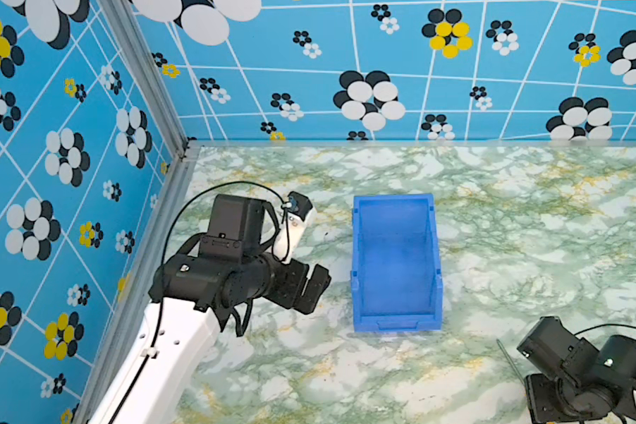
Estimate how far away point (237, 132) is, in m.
1.247
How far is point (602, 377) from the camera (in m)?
0.580
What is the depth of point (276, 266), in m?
0.674
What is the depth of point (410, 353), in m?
0.908
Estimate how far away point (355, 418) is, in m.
0.839
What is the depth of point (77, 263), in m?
0.901
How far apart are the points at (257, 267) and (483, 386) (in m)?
0.457
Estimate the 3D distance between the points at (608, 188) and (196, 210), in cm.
89.6
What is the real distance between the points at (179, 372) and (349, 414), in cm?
43.5
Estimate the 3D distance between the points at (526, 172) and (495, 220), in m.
0.158
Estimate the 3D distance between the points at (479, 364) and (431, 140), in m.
0.565
